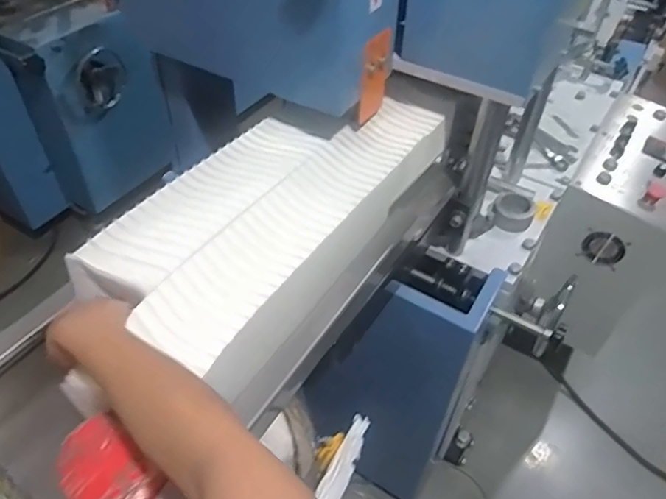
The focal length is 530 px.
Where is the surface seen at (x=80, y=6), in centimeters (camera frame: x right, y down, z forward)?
(-76.1, -73.4, 161.2)

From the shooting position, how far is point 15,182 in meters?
1.646

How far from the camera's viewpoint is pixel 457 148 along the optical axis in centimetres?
92.7

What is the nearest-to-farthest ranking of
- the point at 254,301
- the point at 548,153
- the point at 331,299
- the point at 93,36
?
the point at 254,301 → the point at 331,299 → the point at 548,153 → the point at 93,36

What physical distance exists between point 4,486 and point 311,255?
36.1cm

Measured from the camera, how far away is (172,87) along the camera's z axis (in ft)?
2.990

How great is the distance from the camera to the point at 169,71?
2.924ft

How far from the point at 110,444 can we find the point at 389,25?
59.7cm

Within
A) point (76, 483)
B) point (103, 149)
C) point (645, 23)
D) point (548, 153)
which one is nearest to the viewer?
point (76, 483)

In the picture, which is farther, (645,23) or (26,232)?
(645,23)

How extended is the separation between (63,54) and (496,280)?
1.305 meters

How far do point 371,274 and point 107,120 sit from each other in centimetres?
128.6

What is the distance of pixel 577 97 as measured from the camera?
4.502 feet

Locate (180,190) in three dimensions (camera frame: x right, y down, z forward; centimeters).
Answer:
(-19.6, -7.7, 69.0)

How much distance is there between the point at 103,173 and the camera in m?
1.745

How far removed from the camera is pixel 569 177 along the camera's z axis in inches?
45.40

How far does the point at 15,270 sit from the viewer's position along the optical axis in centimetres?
166.9

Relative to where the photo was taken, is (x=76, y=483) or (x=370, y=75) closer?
(x=76, y=483)

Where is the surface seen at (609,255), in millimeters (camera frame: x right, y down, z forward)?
(608, 12, 1174)

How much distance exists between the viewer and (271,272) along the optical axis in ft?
1.922

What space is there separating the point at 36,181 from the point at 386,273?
141.5cm

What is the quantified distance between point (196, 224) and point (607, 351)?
5.440 feet
